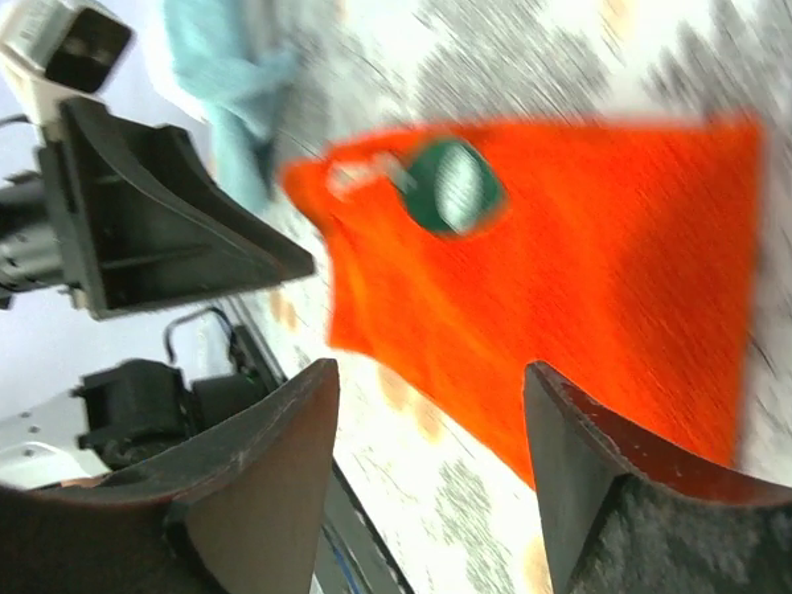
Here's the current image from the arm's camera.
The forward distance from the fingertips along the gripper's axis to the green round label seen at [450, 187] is 3.7 inches.
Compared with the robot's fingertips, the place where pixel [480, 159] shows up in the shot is higher.
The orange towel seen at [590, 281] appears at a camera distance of 7.4 inches.
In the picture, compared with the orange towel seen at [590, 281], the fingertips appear lower.
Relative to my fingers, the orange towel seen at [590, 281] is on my right.
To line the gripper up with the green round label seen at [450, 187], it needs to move 0.3 inches to the right.
